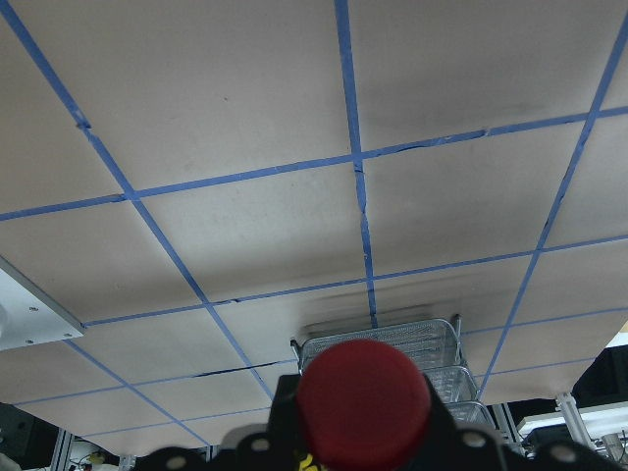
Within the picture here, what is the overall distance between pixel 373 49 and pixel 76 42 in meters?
0.234

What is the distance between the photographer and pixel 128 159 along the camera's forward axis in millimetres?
443

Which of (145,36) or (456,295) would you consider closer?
(145,36)

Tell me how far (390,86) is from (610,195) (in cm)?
34.4

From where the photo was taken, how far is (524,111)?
1.457 feet

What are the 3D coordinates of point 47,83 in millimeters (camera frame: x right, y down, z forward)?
(-222, -127, 374)

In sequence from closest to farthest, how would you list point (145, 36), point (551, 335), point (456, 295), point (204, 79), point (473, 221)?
point (145, 36) < point (204, 79) < point (473, 221) < point (456, 295) < point (551, 335)

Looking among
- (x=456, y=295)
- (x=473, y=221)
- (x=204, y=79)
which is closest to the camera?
(x=204, y=79)

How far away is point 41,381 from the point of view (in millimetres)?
815

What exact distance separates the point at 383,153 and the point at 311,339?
0.415 meters

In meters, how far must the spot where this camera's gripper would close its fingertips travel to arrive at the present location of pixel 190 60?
0.313

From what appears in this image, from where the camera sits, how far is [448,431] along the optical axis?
11.7 centimetres

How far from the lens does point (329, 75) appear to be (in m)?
0.393

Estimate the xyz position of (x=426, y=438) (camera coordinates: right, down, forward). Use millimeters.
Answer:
(30, 55, 124)

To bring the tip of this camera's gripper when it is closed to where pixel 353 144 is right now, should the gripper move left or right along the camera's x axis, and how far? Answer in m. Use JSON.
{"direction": "right", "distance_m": 0.025}

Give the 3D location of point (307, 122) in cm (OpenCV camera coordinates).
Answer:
(-0.9, -10.9, 43.0)

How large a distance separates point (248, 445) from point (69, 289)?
1.913ft

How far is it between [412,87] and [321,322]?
1.445ft

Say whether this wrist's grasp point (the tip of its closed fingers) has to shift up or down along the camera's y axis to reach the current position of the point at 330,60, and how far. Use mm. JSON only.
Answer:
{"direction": "up", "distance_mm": 206}

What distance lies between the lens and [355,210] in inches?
21.09

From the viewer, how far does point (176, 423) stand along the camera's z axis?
1.065m

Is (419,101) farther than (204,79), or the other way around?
(419,101)

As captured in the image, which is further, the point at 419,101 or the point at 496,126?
the point at 496,126

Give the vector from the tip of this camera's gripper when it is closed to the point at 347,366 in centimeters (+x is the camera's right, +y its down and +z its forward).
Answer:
(-0.4, -2.0, -3.0)

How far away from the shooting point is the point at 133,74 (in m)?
0.374

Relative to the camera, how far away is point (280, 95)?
0.404 meters

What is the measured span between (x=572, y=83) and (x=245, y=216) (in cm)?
35.7
